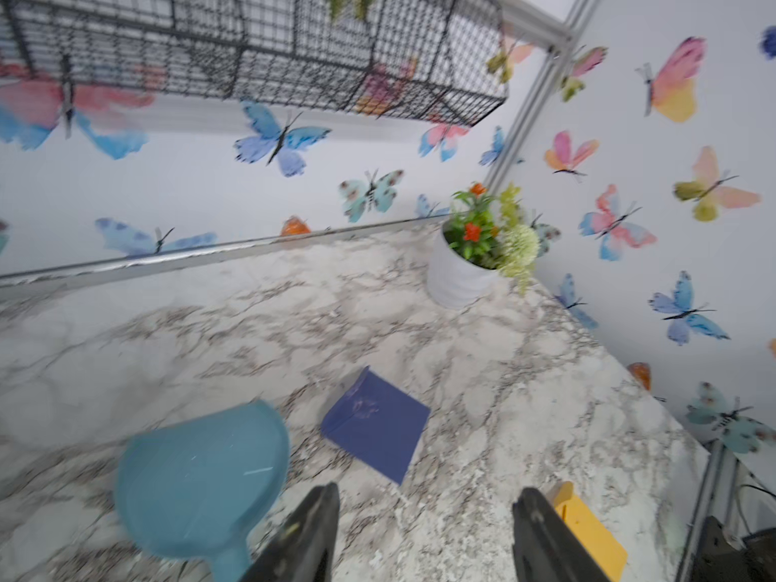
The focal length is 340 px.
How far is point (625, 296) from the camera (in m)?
0.762
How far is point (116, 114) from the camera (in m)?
0.356
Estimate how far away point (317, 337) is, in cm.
48.4
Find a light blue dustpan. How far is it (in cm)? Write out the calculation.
Pixel: (203, 470)
Edge pixels: (124, 454), (266, 512)
Apparent size = sqrt((266 - 124)**2 + (512 - 454)**2) = 153 px
Actual size ~ 14.1 cm
Distance from the camera = focal length * actual size / apparent size = 340 * 14.1 / 153 = 31.3 cm
